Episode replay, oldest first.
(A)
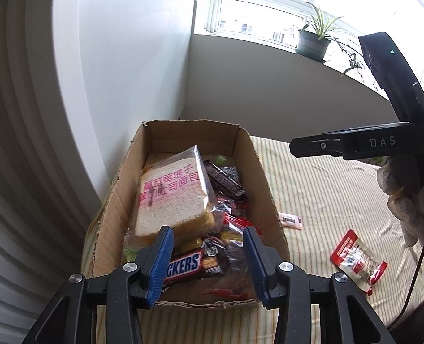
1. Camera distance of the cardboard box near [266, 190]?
20.8 cm.
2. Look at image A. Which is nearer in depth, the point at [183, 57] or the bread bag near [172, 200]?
The bread bag near [172, 200].
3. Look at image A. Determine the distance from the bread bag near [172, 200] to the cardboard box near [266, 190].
10.4 cm.
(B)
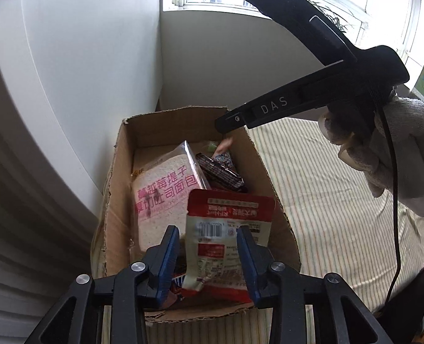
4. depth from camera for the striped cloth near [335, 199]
26.4 cm.
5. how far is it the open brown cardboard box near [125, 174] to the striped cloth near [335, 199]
32.2 cm.
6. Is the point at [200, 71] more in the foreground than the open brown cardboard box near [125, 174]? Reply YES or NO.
NO.
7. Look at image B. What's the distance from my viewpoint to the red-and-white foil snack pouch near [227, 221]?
15.1 cm.
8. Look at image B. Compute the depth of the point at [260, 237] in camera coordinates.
15.7 cm.
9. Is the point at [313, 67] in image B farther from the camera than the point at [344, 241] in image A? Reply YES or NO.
YES.
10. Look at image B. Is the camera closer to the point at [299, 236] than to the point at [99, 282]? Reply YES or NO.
NO.
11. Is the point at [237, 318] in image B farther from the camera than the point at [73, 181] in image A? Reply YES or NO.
NO.
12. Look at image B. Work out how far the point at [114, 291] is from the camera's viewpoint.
5.4 cm.
